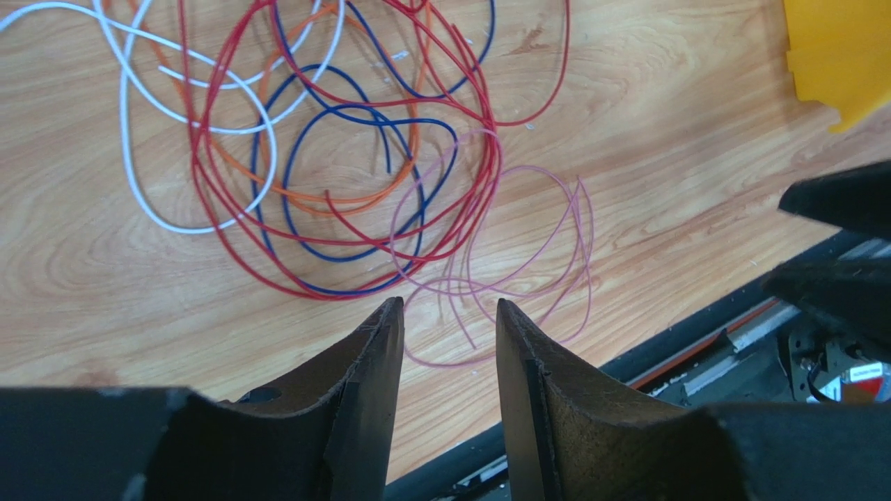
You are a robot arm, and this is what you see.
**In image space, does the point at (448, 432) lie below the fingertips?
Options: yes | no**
yes

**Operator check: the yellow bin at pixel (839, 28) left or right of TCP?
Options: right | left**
right

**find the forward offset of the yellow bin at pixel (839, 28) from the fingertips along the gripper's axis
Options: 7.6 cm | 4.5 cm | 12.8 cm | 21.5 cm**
21.5 cm

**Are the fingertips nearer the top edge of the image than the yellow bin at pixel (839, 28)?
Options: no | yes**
no

